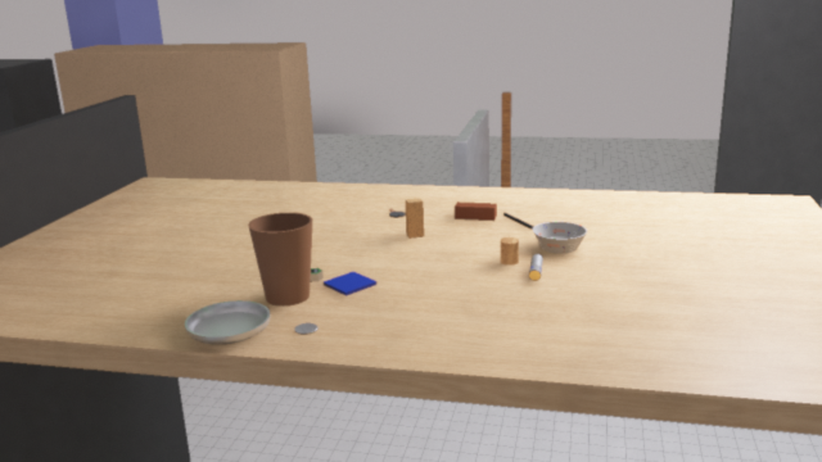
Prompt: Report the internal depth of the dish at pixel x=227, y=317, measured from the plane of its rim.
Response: about 1.0 cm

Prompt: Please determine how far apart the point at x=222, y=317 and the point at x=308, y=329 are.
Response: about 10.1 cm

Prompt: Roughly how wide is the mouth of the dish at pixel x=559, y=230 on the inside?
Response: about 6.6 cm

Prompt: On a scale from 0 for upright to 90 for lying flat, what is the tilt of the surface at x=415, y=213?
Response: about 1 deg

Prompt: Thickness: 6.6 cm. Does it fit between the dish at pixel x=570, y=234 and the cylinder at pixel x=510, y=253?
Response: no

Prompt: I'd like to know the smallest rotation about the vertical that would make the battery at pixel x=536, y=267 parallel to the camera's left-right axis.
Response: about 79 deg

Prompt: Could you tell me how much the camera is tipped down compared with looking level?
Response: about 19 deg

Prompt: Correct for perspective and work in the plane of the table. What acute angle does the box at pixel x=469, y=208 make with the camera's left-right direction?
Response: about 14 deg

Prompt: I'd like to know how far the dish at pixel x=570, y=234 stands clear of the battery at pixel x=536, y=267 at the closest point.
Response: about 3.7 cm

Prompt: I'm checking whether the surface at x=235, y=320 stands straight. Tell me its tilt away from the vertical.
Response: about 90 deg

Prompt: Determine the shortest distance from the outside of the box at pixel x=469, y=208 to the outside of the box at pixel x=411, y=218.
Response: about 7.4 cm

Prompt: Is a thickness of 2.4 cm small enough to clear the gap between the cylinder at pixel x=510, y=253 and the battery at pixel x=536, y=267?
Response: no

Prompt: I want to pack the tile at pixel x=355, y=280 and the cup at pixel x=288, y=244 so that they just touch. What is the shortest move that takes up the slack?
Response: about 2.3 cm

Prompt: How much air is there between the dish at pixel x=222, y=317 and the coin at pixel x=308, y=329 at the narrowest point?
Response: about 2.8 cm

